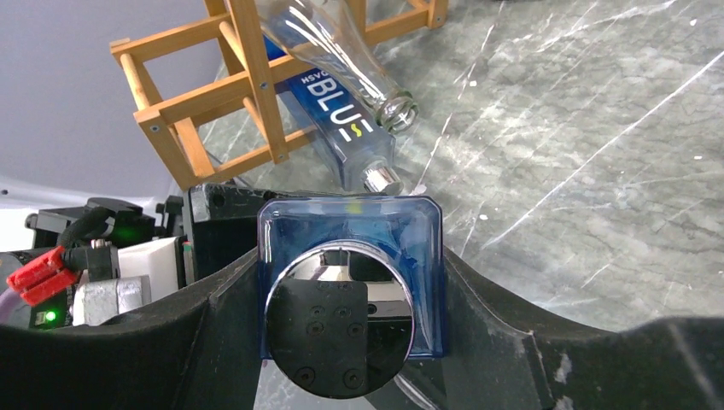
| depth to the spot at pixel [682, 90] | 28.8 cm. |
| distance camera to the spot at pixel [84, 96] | 59.4 cm. |
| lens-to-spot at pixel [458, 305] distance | 10.1 cm. |
